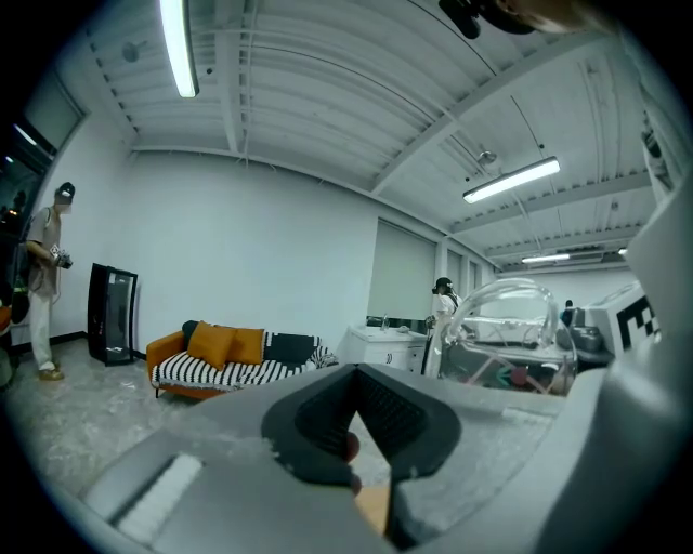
the spot at pixel (229, 226) vs the spot at pixel (380, 274) closest: The spot at pixel (229, 226)
the spot at pixel (263, 290) depth: 5.6 feet
Euclidean distance the spot at pixel (315, 245) to the spot at pixel (229, 226): 3.5 feet
depth reading for the spot at pixel (315, 245): 6.5 feet
